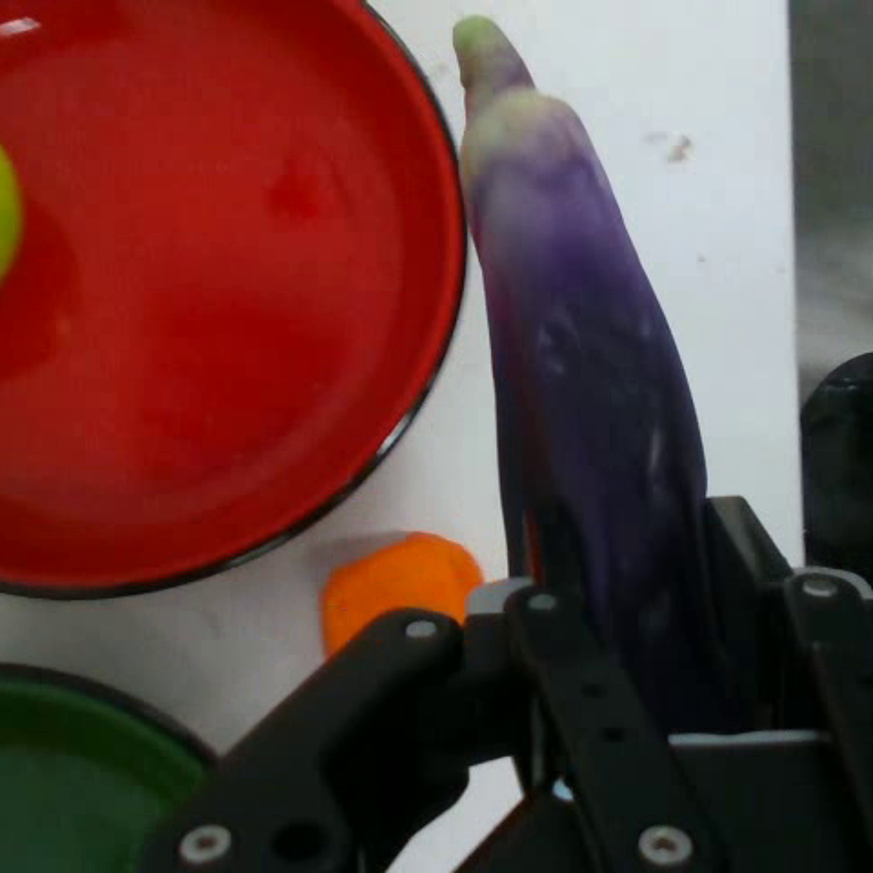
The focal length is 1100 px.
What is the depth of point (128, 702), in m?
0.366
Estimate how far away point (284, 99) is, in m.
0.419
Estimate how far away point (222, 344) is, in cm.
40.3
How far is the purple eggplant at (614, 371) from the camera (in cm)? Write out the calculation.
Actual size ≈ 3.3 cm
Opposite edges: (497, 390), (678, 362)
Size in the image = √((678 - 497)² + (390 - 362)²) = 183 px
Depth = focal length · actual size / size in the image = 1100 · 3.3 / 183 = 19.8 cm
